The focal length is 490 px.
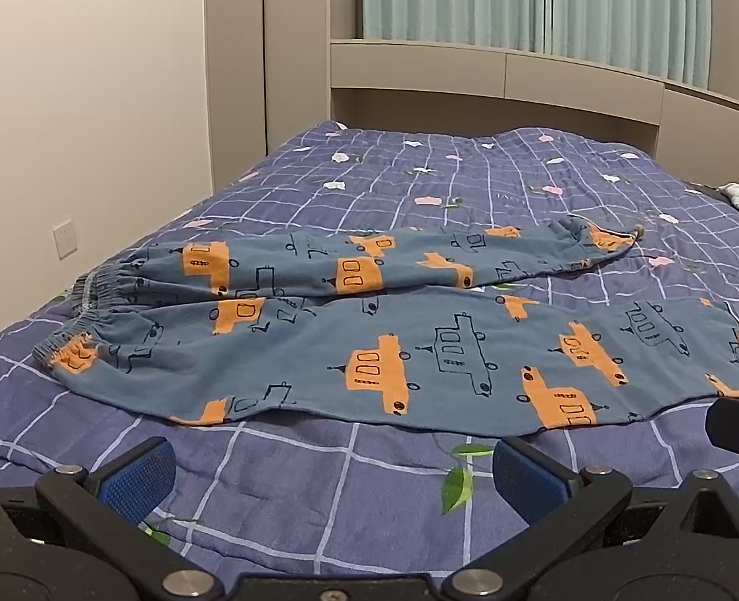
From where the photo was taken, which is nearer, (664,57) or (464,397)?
(464,397)

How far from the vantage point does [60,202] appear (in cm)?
121.8

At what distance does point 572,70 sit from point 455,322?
5.754 feet

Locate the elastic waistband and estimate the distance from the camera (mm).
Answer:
(91,297), 407 mm

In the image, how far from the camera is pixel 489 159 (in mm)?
1150

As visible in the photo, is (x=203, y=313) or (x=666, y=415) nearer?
(x=666, y=415)

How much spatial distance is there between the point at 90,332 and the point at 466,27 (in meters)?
2.318

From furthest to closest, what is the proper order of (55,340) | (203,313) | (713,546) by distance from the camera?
(203,313)
(55,340)
(713,546)

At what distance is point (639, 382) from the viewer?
0.333 metres

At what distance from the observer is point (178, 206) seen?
1.883 metres

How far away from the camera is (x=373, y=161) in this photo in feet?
3.404

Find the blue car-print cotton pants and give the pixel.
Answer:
(394, 343)

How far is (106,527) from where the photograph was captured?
0.068 metres

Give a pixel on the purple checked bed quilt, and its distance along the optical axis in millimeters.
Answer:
(328, 500), 240 millimeters

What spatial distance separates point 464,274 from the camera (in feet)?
1.552

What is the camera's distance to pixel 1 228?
1.009 m

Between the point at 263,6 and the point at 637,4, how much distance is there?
178.4 cm

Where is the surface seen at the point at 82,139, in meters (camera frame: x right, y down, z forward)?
(-0.868, -0.506, 1.272)

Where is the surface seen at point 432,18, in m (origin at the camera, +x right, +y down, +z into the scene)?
(0.325, -1.371, 2.112)

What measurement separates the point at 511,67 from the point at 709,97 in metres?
0.911
